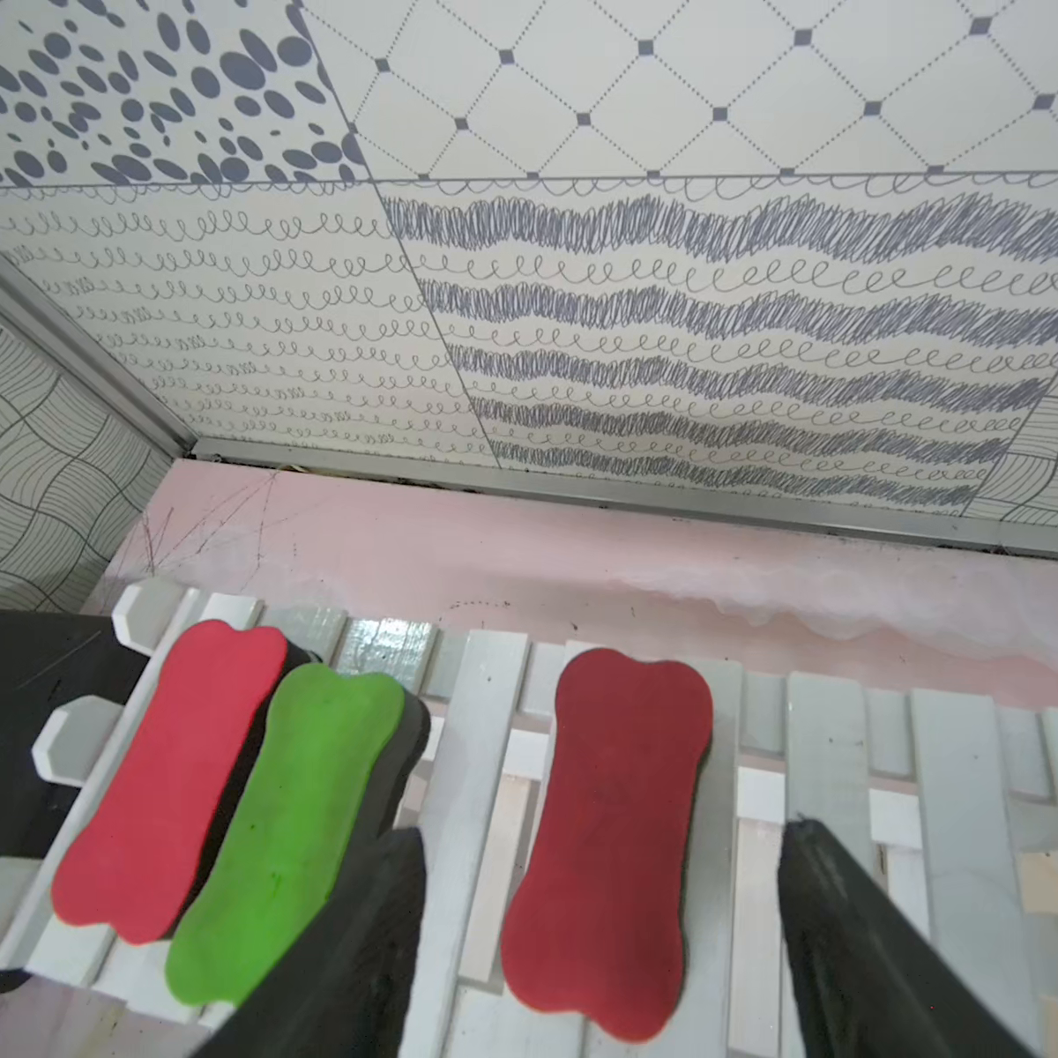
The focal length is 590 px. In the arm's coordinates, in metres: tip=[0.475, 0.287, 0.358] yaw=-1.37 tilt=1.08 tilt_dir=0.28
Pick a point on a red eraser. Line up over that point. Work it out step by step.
Red eraser: pixel (590, 942)
Going straight down, the gripper lands at: (625, 883)
Gap right in the picture: about -0.008 m
Gap up in the picture: about -0.011 m
Picture right, in the arm's axes = (cos(yaw), sin(yaw)) = (cos(-1.37), sin(-1.37)) = (0.199, -0.980)
Picture up, in the arm's axes = (-sin(yaw), cos(yaw)) = (0.980, 0.199)
Move = gap right * picture right + gap up * picture up = -0.008 * (0.199, -0.980) + (-0.011) * (0.980, 0.199) = (-0.012, 0.006) m
Target = tip + move = (0.475, 0.287) + (-0.012, 0.006) = (0.463, 0.293) m
Length of the move = sqrt((-0.012)^2 + 0.006^2) = 0.013 m
Already lined up (within 0.02 m)? 0.013 < 0.02, so yes
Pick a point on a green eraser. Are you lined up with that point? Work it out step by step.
Green eraser: pixel (349, 729)
Going straight down, the gripper lands at: (625, 883)
Gap right in the picture: about -0.068 m
Gap up in the picture: about 0.030 m
Picture right, in the arm's axes = (cos(yaw), sin(yaw)) = (cos(-1.37), sin(-1.37)) = (0.199, -0.980)
Picture up, in the arm's axes = (-sin(yaw), cos(yaw)) = (0.980, 0.199)
Move = gap right * picture right + gap up * picture up = -0.068 * (0.199, -0.980) + 0.030 * (0.980, 0.199) = (0.016, 0.073) m
Target = tip + move = (0.475, 0.287) + (0.016, 0.073) = (0.491, 0.360) m
Length of the move = sqrt(0.016^2 + 0.073^2) = 0.075 m
Lined up (within 0.02 m)? 0.075 >= 0.02, so no
